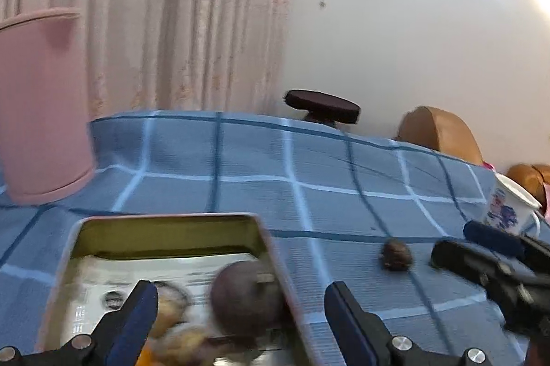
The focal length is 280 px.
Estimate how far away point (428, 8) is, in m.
1.504
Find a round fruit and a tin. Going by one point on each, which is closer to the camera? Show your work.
Round fruit: pixel (244, 301), depth ≈ 15.9 cm
Tin: pixel (264, 235), depth ≈ 21.2 cm
Depths: 15.9 < 21.2
Closer: round fruit
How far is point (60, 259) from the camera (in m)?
0.215
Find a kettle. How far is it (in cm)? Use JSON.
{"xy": [42, 106], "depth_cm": 23.6}
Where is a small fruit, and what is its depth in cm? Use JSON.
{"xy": [396, 254], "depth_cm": 24.3}
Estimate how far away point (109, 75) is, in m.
0.991
